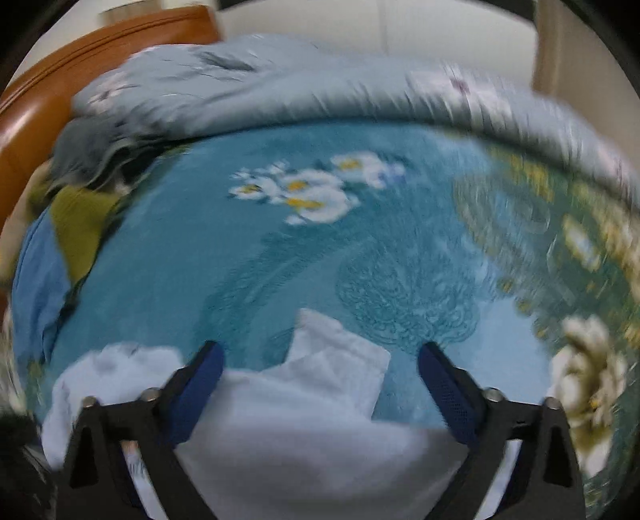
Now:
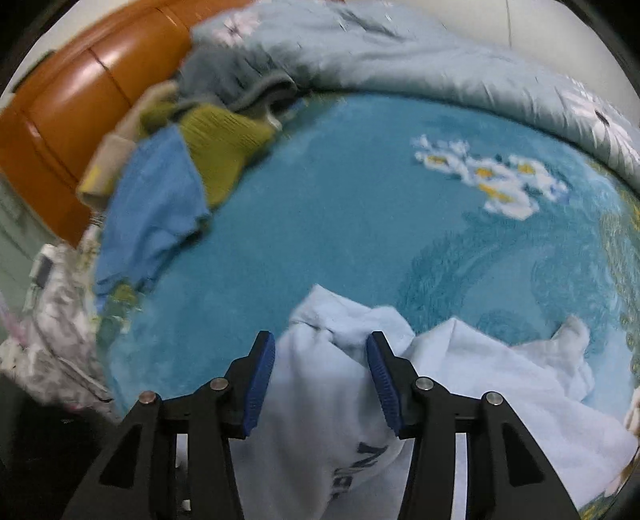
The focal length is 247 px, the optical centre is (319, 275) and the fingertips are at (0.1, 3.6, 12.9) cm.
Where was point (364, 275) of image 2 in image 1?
[170, 321]
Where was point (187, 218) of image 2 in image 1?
[59, 294]
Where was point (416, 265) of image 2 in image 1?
[208, 302]
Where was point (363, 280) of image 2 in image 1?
[168, 326]
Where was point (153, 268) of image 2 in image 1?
[45, 342]
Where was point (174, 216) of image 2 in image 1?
[51, 295]
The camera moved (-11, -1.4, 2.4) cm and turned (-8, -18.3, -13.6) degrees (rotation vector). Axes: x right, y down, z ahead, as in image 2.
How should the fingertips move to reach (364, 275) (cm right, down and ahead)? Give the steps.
Match in image 1: (170, 321)
Lens distortion: too large to triangulate
Depth by eye ≈ 20.5 cm
Right of the camera = (x - centre x) * depth / focal length = (364 - 319) * 20.5 / 247 = 3.7 cm
Down from the camera = (y - centre y) * depth / focal length = (275 - 275) * 20.5 / 247 = 0.0 cm
Offset = (right, down, depth) - fingertips = (3.7, 0.0, 20.5) - (0.1, 3.6, 12.9) = (3.6, -3.6, 7.6) cm
Between the fingers? no
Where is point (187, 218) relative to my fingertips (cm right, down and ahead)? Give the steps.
Match in image 1: (59, 294)
Lens distortion: too large to triangulate
Depth by eye ≈ 26.4 cm
Right of the camera ≈ -16.1 cm
Down from the camera ≈ -7.0 cm
Offset = (right, down, depth) - fingertips = (-16.1, -7.0, 26.4) - (0.1, 3.6, 12.9) = (-16.2, -10.6, 13.5) cm
Between the fingers? no
